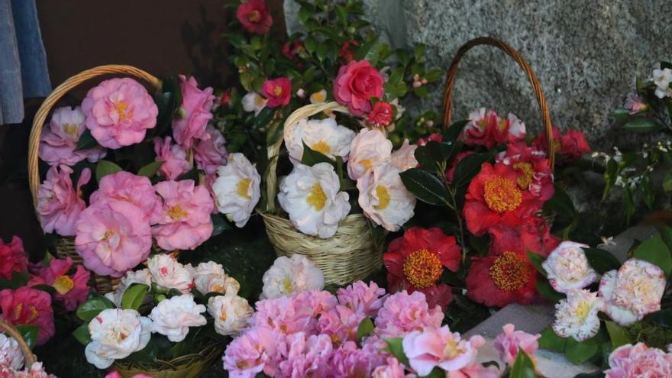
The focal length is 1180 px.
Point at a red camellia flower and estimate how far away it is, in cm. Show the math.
Position in the image: (497, 199)
Edge pixels: (463, 210), (528, 190)
Apparent size = sqrt((528 - 463)^2 + (210 - 190)^2) = 68 px
True size: about 9.2 cm
Depth = focal length * true size / apparent size = 1180 * 9.2 / 68 = 159.6 cm
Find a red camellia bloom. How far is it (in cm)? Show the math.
Position in the image: (422, 263)
Edge pixels: (398, 238), (451, 298)
Apparent size = sqrt((451 - 398)^2 + (298 - 238)^2) = 80 px
True size: about 11.2 cm
Depth = focal length * true size / apparent size = 1180 * 11.2 / 80 = 165.2 cm
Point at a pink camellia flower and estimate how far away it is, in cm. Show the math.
Position in the image: (113, 237)
Edge pixels: (79, 254), (147, 219)
Apparent size = sqrt((147 - 79)^2 + (254 - 219)^2) = 76 px
True size: about 10.6 cm
Depth = focal length * true size / apparent size = 1180 * 10.6 / 76 = 164.6 cm
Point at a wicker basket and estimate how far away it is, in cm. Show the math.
Position in the image: (33, 151)
Edge pixels: (63, 256), (83, 71)
Apparent size = sqrt((83 - 63)^2 + (256 - 71)^2) = 186 px
True size: about 26.6 cm
Depth = focal length * true size / apparent size = 1180 * 26.6 / 186 = 168.8 cm
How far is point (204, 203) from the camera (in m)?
1.73
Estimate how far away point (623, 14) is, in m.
1.79
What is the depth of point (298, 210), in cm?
164.9
